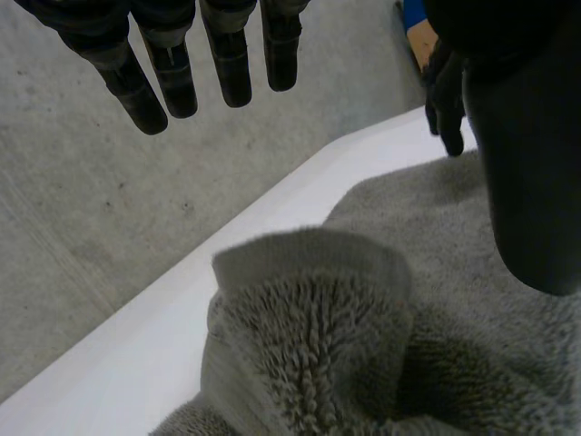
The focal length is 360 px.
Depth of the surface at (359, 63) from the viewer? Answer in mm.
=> 1050 mm.
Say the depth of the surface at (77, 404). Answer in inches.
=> 14.8 in.
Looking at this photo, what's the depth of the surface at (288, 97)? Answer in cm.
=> 86.4 cm.
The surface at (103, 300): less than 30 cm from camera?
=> Nope.
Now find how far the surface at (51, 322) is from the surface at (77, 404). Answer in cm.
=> 20.0 cm.
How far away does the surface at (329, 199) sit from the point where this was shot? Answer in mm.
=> 509 mm.
